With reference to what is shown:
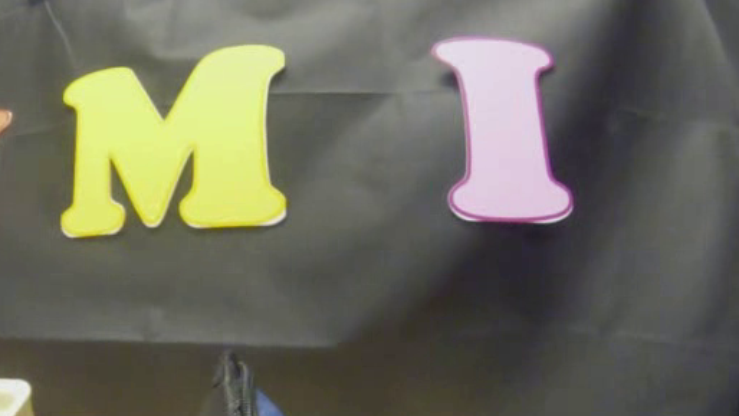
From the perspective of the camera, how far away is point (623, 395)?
58.6 cm

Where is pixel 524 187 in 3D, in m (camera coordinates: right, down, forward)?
(0.196, -0.041, 0.596)

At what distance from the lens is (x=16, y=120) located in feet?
2.206

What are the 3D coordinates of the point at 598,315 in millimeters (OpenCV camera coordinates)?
(328, 144, 605)

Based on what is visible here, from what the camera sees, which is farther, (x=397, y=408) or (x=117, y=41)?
(x=117, y=41)

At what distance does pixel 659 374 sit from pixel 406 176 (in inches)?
19.18

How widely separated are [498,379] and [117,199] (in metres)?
0.632

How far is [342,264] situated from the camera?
616 millimetres

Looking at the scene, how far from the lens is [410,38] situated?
669 mm

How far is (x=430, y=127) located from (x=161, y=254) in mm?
416

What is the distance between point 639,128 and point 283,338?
619 mm

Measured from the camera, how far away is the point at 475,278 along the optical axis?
0.611 meters

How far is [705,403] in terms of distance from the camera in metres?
0.546

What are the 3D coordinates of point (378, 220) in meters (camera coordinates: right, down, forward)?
(0.012, 0.018, 0.621)

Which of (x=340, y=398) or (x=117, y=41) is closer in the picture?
(x=340, y=398)

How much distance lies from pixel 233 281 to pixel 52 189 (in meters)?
0.363

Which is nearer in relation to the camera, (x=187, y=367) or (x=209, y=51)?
(x=187, y=367)

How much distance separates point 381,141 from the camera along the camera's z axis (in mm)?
640

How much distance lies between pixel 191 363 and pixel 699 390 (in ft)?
2.538

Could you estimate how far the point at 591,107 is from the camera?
617 millimetres

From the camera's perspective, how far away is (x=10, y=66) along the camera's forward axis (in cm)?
69.4
